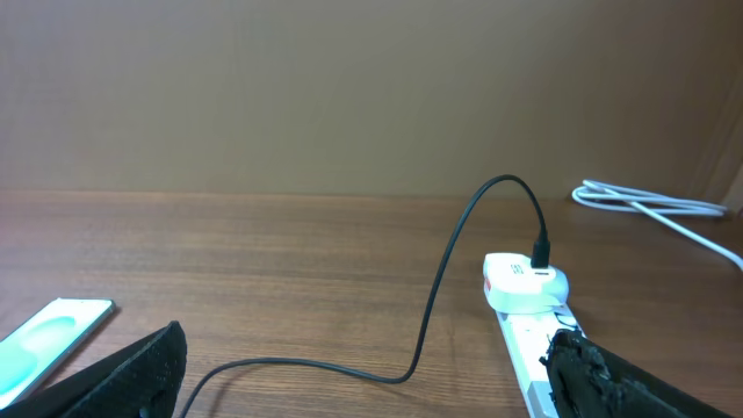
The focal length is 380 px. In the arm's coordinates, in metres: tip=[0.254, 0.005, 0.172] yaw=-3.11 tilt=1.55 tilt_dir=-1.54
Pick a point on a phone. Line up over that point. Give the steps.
Phone: at (40, 344)
Spot straight below the gripper: below the image
Error right in the image ≈ -0.289 m
Error up in the image ≈ 0.172 m
Image right, in the arm's axes = (cos(yaw), sin(yaw)) = (cos(-3.11), sin(-3.11)) = (-1.000, -0.032)
Image up, in the arm's axes = (-sin(yaw), cos(yaw)) = (0.032, -1.000)
Move = error right · image right + error up · image up = -0.289 · (-1.000, -0.032) + 0.172 · (0.032, -1.000) = (0.295, -0.163) m
Goal = tip + move = (0.254, 0.005) + (0.295, -0.163) = (0.549, -0.158) m
Length of the move = √(0.295² + (-0.163)²) = 0.337 m
Lined up before moving (within 0.02 m)? 0.337 ≥ 0.02, so no
